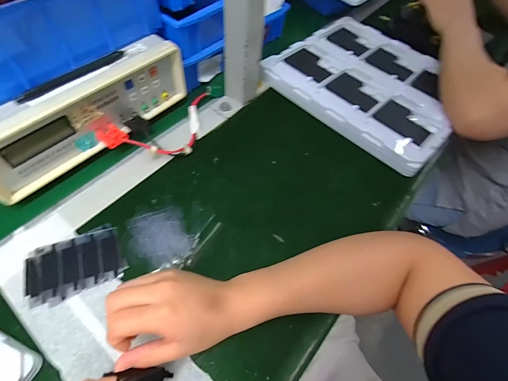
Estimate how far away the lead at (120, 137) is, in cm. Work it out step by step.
Endpoints: (93, 123), (209, 94)
True size ≈ 17.4 cm
Size in the image = √((209 − 93)² + (123 − 94)²) = 120 px
Focal length ≈ 290 px
Depth = focal length × true size ÷ size in the image = 290 × 17.4 ÷ 120 = 42.0 cm
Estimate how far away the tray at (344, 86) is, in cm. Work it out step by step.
Endpoints: (294, 43), (444, 141)
True size ≈ 33.0 cm
Size in the image = √((444 − 294)² + (141 − 43)²) = 179 px
Depth = focal length × true size ÷ size in the image = 290 × 33.0 ÷ 179 = 53.5 cm
